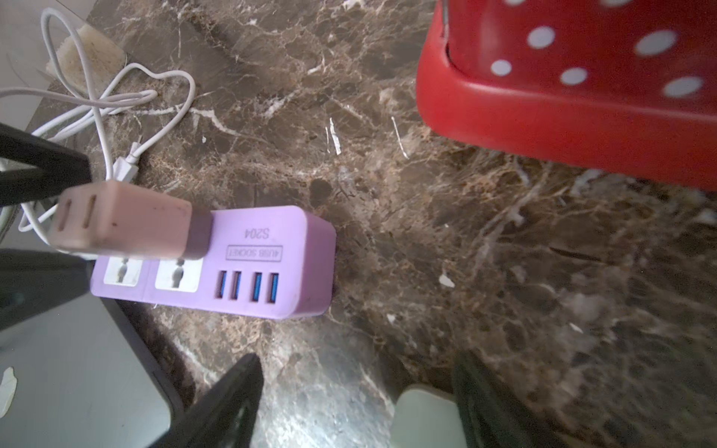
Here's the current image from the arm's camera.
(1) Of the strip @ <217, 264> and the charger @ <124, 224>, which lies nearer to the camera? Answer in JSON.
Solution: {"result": "charger"}
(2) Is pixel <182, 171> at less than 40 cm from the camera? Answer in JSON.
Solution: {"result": true}
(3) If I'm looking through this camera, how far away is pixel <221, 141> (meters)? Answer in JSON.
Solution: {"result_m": 0.20}
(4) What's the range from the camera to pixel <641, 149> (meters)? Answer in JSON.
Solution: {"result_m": 0.08}
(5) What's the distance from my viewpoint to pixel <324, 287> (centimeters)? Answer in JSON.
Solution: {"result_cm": 13}
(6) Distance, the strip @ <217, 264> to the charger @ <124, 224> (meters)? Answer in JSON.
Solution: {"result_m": 0.04}
